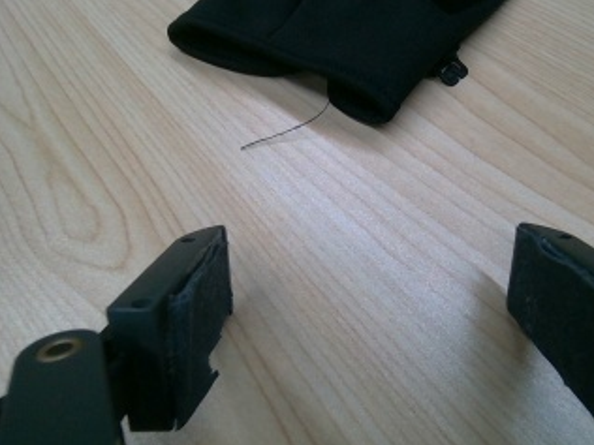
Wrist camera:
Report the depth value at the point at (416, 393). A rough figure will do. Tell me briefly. The point at (416, 393) is at a depth of 9cm.
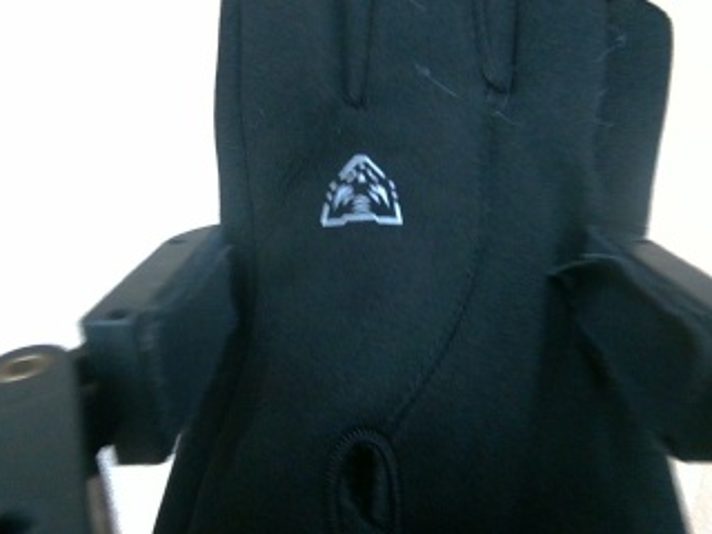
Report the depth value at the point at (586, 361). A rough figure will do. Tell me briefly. The point at (586, 361) is at a depth of 10cm.
